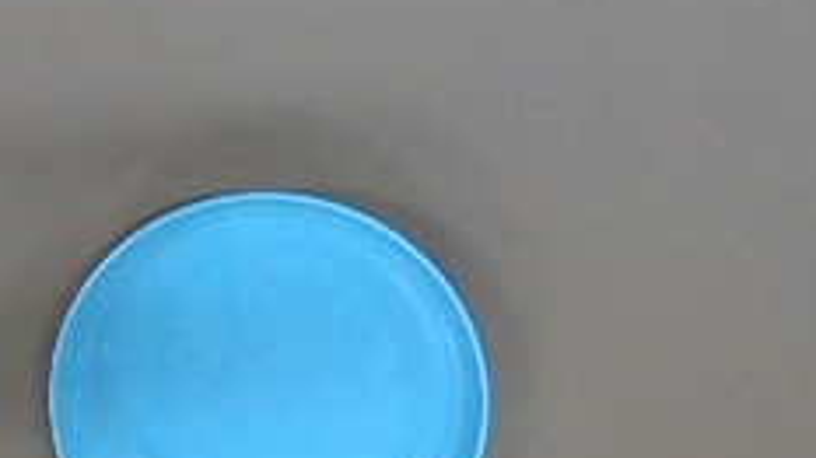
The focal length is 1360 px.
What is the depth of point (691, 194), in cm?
60.9
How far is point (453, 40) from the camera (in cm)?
60.2
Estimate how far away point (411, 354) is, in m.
0.619
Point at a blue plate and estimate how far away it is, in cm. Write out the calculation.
Location: (264, 365)
Opposite edges: (50, 400), (488, 400)
Span in pixels = 488 - 50 = 438 px
True span: about 19.7 cm
Distance from the camera = focal length * true span / span in pixels = 1360 * 19.7 / 438 = 61.2 cm
